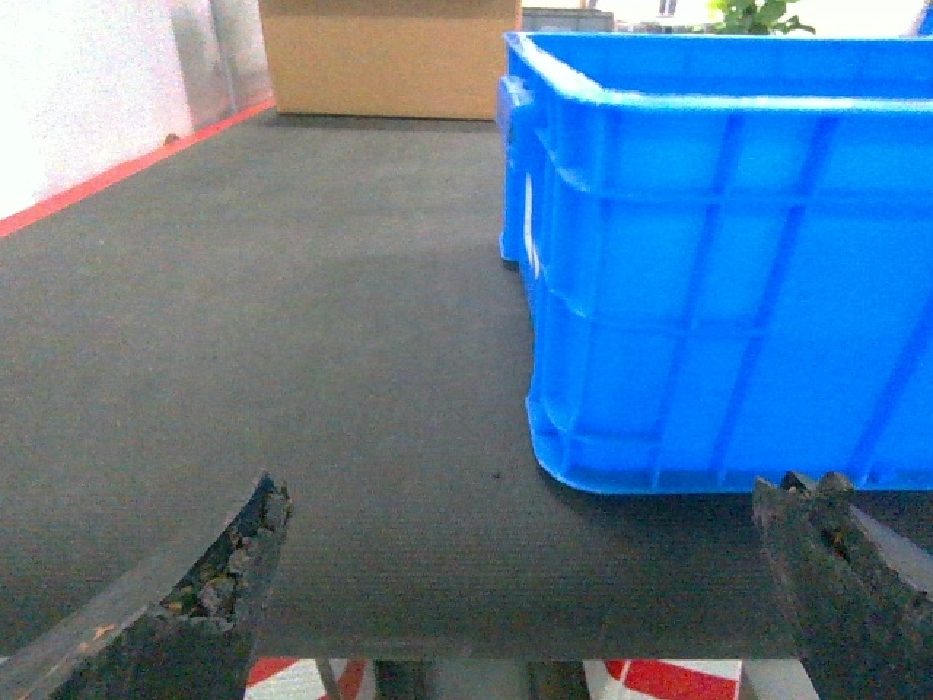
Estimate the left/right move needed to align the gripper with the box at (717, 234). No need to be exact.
right 7cm
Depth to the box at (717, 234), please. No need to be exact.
21cm
